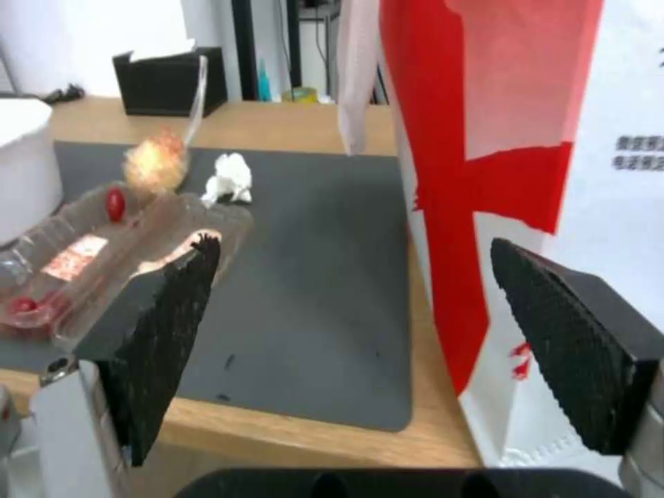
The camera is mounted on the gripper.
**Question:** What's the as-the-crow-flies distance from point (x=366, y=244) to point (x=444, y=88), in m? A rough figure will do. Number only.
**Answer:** 0.23

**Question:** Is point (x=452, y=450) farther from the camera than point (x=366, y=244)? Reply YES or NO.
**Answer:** NO

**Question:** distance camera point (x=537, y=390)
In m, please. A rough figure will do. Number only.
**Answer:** 0.18

